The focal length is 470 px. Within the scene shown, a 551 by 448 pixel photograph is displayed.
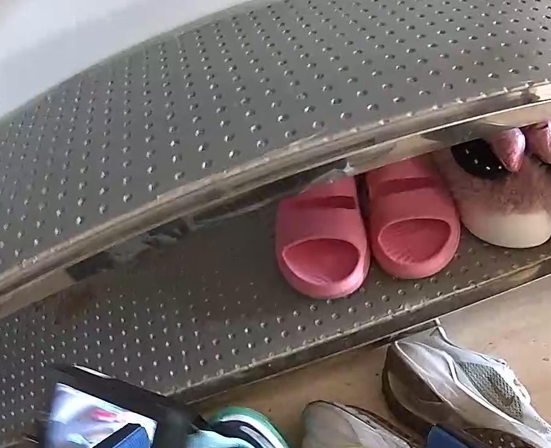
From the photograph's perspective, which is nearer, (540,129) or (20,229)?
(20,229)

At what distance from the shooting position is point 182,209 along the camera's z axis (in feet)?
1.020

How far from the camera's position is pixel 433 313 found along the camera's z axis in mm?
476

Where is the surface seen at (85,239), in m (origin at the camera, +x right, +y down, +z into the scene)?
(-0.134, 0.007, 0.309)

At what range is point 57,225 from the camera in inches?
12.70

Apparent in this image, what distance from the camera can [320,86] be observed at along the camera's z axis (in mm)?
350

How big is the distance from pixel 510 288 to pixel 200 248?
1.276ft

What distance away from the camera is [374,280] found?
19.95 inches

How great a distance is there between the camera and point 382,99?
326mm

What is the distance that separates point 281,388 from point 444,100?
357mm

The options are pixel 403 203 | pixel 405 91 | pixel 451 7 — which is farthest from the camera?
pixel 403 203

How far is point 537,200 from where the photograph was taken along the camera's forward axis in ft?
1.443

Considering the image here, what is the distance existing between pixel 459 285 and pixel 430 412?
14.7 centimetres

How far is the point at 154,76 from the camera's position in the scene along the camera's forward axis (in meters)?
0.425

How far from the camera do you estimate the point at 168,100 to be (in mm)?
389

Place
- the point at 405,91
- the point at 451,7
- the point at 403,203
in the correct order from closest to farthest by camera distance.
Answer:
the point at 405,91 → the point at 451,7 → the point at 403,203

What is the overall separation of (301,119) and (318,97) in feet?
0.088

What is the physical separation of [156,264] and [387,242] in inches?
12.06

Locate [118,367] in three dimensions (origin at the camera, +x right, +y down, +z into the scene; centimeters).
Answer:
(-19.3, 16.8, 51.8)

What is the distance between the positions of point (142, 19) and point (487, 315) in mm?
523

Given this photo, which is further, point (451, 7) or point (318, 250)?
point (318, 250)

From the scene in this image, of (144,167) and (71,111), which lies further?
(71,111)

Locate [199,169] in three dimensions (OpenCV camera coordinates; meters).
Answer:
(-0.053, -0.039, 0.319)
